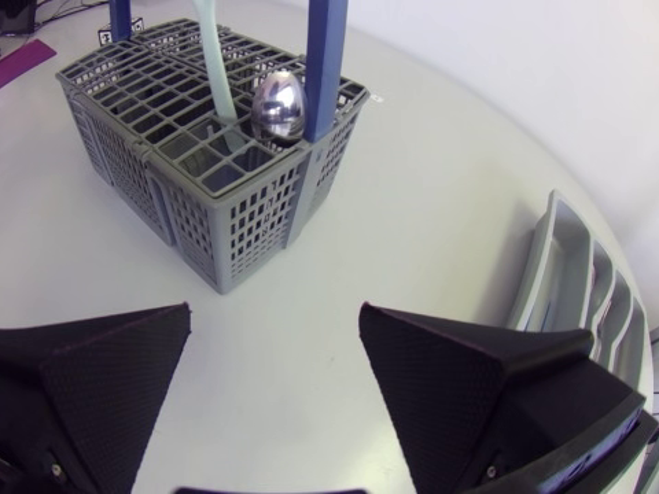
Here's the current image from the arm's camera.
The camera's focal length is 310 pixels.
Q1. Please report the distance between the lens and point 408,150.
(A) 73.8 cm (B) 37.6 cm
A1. (B)

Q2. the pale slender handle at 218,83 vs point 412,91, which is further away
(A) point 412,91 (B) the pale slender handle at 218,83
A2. (A)

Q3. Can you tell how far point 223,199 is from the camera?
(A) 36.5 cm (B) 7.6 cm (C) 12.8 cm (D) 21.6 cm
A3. (C)

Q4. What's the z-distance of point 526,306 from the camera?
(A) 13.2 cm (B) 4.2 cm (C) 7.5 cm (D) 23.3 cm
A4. (D)

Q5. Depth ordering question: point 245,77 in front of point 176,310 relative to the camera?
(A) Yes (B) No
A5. (B)

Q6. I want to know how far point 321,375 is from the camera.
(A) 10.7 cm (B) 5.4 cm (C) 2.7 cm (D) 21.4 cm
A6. (D)

